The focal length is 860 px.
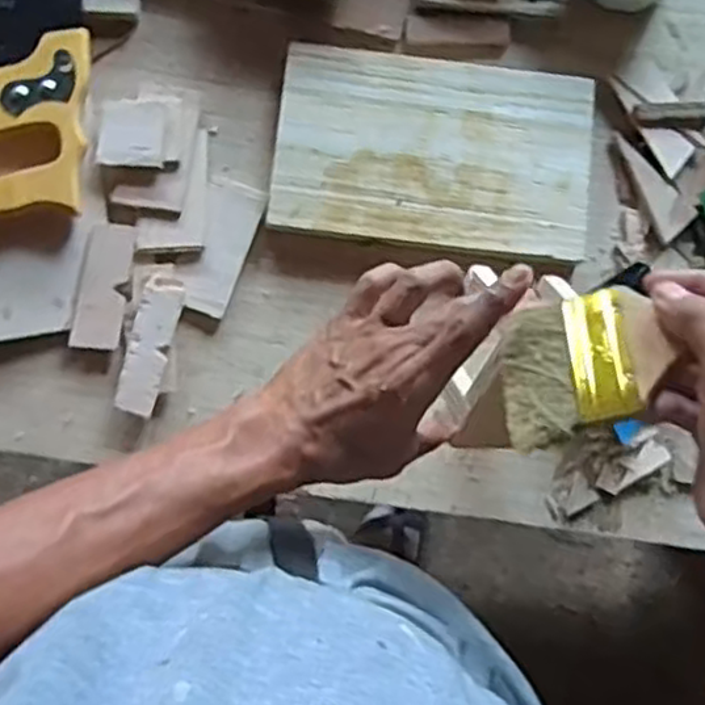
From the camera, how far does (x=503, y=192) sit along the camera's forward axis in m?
0.63

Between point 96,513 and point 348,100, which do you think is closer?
point 96,513

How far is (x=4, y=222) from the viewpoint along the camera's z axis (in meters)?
0.59

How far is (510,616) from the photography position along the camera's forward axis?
1.42 meters

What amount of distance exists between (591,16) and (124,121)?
379mm

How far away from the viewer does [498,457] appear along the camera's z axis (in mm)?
618

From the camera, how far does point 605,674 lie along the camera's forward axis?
4.459 feet

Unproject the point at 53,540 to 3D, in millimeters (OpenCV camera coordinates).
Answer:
(-134, 83, 389)

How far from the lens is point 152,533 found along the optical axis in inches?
16.36

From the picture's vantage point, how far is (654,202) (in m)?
0.64

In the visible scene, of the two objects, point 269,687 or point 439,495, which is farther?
point 439,495

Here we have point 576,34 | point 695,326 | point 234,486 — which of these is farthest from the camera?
point 576,34

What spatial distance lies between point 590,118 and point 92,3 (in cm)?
38.7

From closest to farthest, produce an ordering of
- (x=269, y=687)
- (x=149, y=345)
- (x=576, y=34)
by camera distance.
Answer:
(x=269, y=687)
(x=149, y=345)
(x=576, y=34)

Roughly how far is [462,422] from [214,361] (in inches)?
7.62

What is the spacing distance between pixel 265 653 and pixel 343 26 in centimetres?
48.2

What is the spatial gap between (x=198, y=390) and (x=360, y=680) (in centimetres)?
31.0

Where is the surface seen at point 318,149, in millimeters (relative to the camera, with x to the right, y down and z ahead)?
(-25, -151, 620)

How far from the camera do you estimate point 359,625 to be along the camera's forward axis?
38.9 cm

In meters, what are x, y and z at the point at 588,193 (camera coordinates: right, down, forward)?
(0.177, -0.120, 0.637)

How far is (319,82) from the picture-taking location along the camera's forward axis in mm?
625

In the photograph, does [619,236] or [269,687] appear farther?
[619,236]

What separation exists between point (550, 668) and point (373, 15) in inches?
43.79
